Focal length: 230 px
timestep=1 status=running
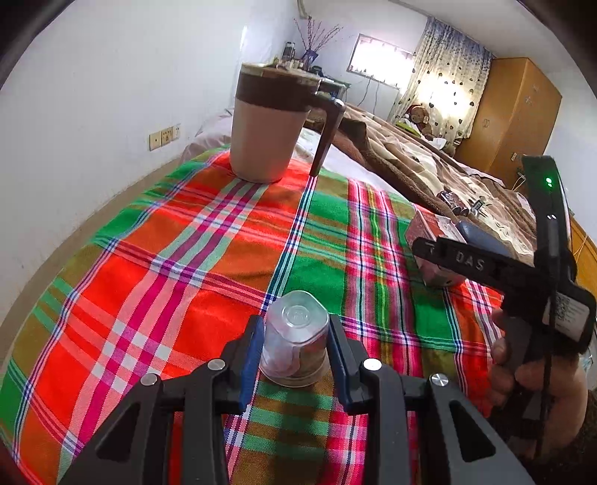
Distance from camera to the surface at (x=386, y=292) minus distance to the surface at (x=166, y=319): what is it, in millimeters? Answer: 57 millimeters
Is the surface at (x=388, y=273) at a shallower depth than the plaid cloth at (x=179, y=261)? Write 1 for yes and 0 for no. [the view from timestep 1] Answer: 0
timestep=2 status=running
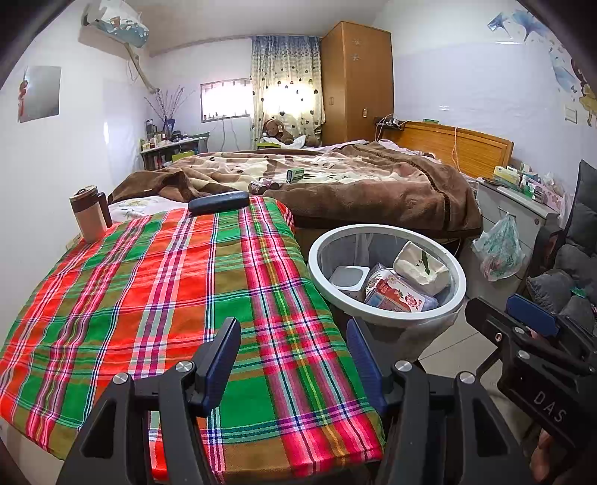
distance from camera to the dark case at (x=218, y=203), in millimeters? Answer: 486 millimeters
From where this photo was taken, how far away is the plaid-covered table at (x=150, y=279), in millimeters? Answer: 283 millimeters
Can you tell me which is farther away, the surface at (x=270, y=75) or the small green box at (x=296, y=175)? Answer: The surface at (x=270, y=75)
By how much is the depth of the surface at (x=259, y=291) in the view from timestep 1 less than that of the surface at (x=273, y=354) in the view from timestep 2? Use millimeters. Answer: 46 millimeters
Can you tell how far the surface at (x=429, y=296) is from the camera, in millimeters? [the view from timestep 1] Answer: 180 millimeters
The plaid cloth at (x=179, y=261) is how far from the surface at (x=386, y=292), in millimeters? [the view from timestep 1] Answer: 156 millimeters
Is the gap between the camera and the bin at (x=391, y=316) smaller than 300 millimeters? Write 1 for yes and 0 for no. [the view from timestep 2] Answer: 1
